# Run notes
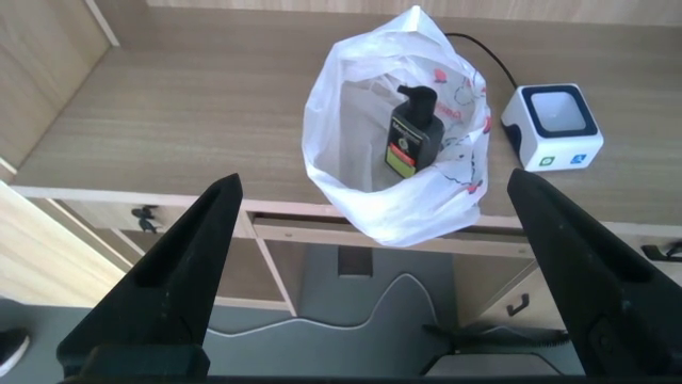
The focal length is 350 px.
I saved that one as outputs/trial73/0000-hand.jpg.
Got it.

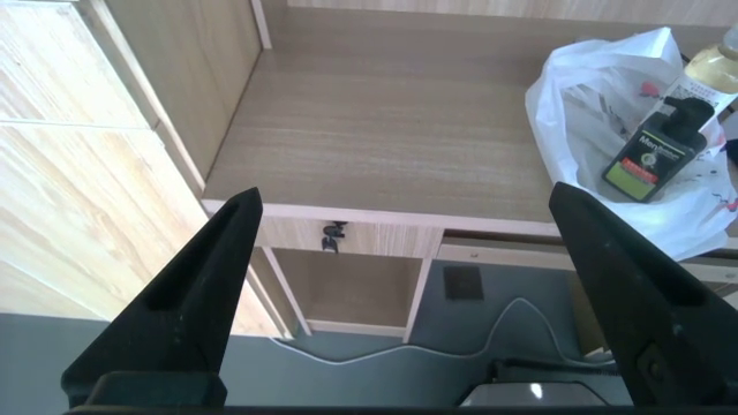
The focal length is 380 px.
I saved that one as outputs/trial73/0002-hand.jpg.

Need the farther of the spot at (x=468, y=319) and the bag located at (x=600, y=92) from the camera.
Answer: spot at (x=468, y=319)
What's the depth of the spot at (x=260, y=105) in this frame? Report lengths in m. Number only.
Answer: 0.58
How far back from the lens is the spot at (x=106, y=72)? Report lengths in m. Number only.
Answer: 0.34
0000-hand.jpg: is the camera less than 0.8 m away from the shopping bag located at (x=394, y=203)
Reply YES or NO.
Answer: YES
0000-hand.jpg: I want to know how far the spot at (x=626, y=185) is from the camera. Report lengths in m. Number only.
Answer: 0.50
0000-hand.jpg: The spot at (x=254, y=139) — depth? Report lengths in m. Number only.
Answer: 0.53
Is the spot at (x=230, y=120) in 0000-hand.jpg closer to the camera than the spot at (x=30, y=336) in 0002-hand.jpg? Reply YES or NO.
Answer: YES
